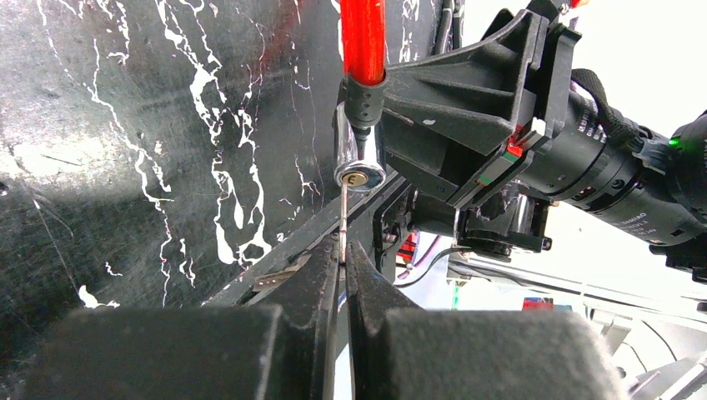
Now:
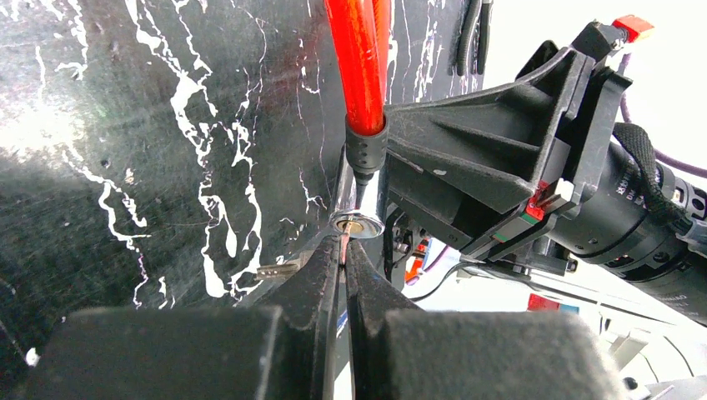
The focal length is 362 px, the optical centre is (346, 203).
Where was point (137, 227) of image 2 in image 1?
[163, 191]
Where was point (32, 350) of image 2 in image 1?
[83, 287]
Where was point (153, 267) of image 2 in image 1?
[176, 228]
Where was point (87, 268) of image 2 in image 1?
[125, 222]
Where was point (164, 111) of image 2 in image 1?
[185, 95]
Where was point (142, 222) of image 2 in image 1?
[167, 187]
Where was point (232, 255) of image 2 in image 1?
[239, 227]
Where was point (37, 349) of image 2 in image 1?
[86, 287]
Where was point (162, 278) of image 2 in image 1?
[182, 240]
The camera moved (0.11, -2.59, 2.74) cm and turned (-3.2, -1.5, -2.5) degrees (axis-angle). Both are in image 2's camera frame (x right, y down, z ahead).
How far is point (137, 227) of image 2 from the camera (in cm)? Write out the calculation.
Same point in image 1: (163, 191)
Lens distortion: small
With the camera's turn undone = (163, 191) rotated by (3.2, 1.5, 2.5) degrees = (175, 163)
Parallax in y = 163 - 227 = -64 px
Pixels from centre = 163 - 203 = -40 px
Depth = (focal length · move down - pixels from centre · move ahead) / parallax = (362 · (-2.59) - (-40) · 2.74) / (-64) = (-937.58 - (-109.6)) / (-64) = -827.98 / (-64) = 12.9 cm
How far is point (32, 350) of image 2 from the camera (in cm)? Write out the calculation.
Same point in image 1: (83, 287)
Lens distortion: small
With the camera's turn undone = (83, 287) rotated by (3.2, 1.5, 2.5) degrees = (97, 254)
Parallax in y = 254 - 350 = -96 px
Pixels from centre = 254 - 203 = 51 px
Depth = (focal length · move down - pixels from centre · move ahead) / parallax = (362 · (-2.59) - 51 · 2.74) / (-96) = (-937.58 - 139.74) / (-96) = -1077.32 / (-96) = 11.2 cm
